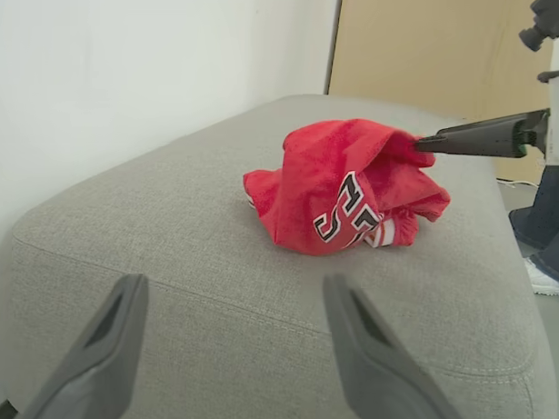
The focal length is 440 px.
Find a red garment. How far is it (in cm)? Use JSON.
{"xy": [347, 193], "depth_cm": 32.2}
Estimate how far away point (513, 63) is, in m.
1.51
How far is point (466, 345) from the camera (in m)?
0.32
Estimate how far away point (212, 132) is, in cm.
73.3
